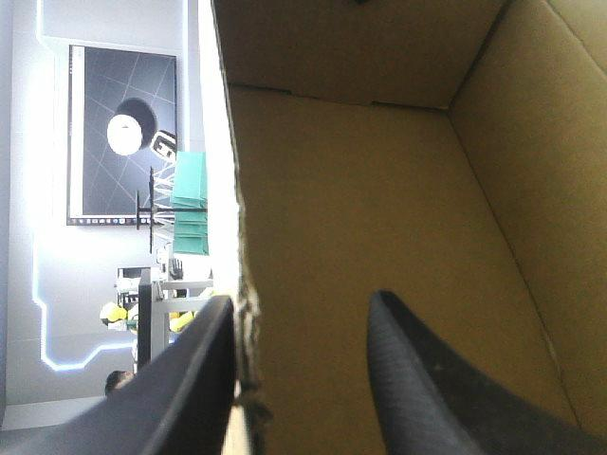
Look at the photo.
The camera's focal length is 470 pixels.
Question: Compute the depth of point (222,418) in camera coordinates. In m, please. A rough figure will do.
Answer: 0.1 m.

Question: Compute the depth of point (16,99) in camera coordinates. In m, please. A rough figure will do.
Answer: 4.8 m.

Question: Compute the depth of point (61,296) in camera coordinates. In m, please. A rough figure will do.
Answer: 4.9 m.

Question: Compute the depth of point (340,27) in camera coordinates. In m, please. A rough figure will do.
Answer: 0.3 m.

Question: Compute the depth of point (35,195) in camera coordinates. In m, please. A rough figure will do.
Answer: 4.8 m.

